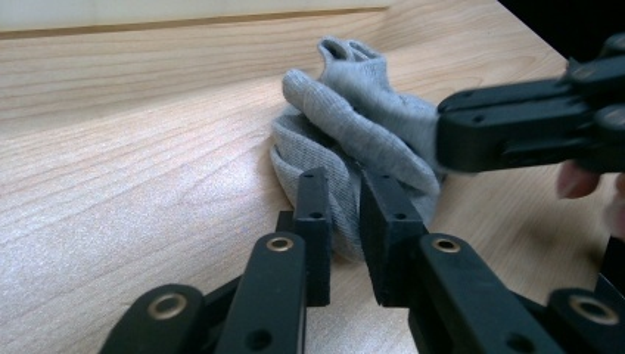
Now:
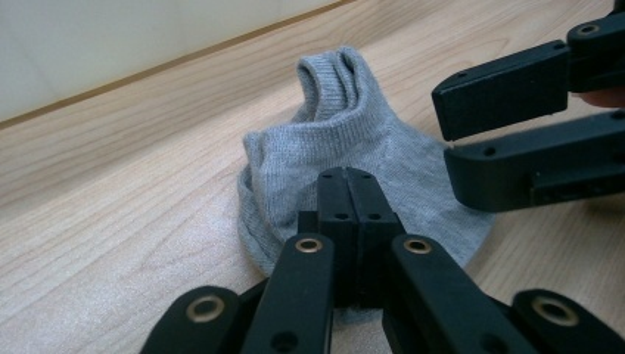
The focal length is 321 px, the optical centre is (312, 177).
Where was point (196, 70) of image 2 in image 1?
[228, 33]
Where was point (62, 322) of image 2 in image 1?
[102, 238]
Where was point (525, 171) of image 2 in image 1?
moved
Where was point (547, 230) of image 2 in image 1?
[504, 232]
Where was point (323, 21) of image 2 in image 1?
[340, 22]
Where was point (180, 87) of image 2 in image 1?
[213, 45]
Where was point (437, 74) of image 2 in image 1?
[429, 92]
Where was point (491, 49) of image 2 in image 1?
[469, 83]
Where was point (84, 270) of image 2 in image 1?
[122, 194]
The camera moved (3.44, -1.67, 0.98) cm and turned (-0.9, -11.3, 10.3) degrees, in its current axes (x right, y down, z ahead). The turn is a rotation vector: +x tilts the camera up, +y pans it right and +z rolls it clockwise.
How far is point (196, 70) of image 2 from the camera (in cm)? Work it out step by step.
Same point in image 1: (228, 33)
Lens distortion: small
Corrected for the turn = (228, 33) rotated by (0.9, 11.3, -10.3) degrees = (269, 44)
Parallax in x = 269 − 196 = 73 px
Pixels from centre = 269 − 312 = -43 px
Depth = (focal length × move right − pixels from centre × move ahead) ÷ parallax = (321 × 3.44 − (-43) × 0.98) ÷ 73 = (1104.24 − (-42.14)) ÷ 73 = 1146.38 ÷ 73 = 15.7 cm
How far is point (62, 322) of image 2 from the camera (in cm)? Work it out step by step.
Same point in image 1: (102, 238)
Lens distortion: small
Corrected for the turn = (102, 238) rotated by (0.9, 11.3, -10.3) degrees = (195, 255)
Parallax in x = 195 − 62 = 133 px
Pixels from centre = 195 − 312 = -117 px
Depth = (focal length × move right − pixels from centre × move ahead) ÷ parallax = (321 × 3.44 − (-117) × 0.98) ÷ 133 = (1104.24 − (-114.66)) ÷ 133 = 1218.9 ÷ 133 = 9.2 cm
